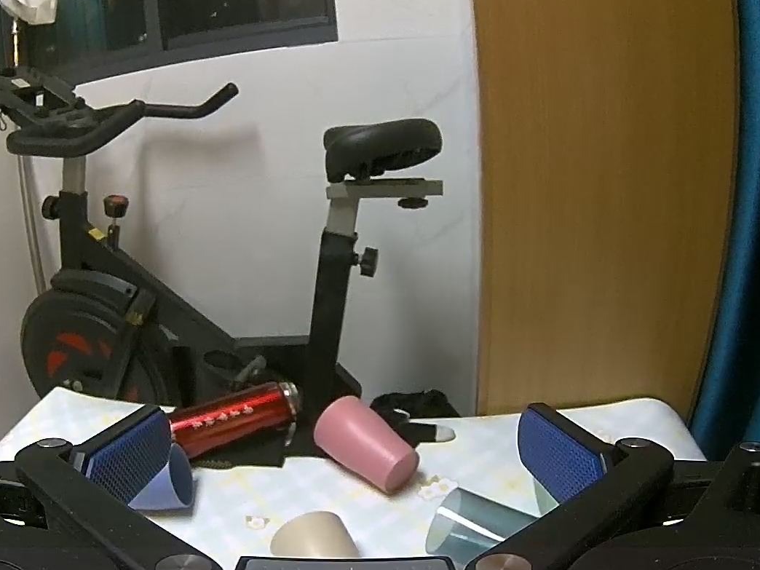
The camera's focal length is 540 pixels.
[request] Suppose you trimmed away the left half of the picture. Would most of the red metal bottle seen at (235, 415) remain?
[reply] no
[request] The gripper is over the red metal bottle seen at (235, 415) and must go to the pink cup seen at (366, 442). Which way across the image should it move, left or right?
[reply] right
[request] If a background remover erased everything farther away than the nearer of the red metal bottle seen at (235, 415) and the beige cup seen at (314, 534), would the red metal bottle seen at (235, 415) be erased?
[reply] yes
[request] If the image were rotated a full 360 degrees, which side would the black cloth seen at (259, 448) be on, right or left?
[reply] left
